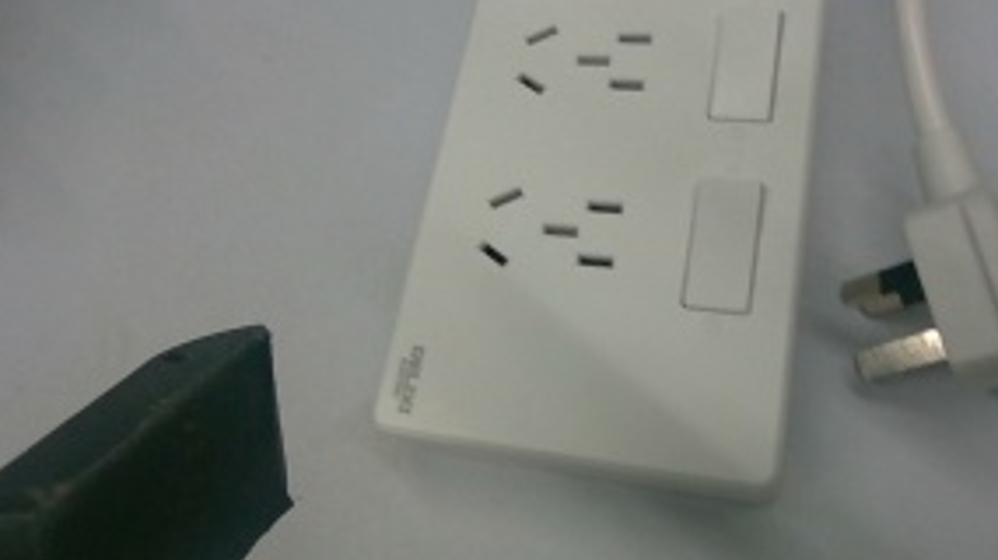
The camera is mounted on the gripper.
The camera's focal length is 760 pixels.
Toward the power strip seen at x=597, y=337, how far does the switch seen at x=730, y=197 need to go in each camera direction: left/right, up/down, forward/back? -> 28 millimetres left, 29 millimetres down, 2 millimetres back.
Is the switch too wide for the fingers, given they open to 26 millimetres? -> No.
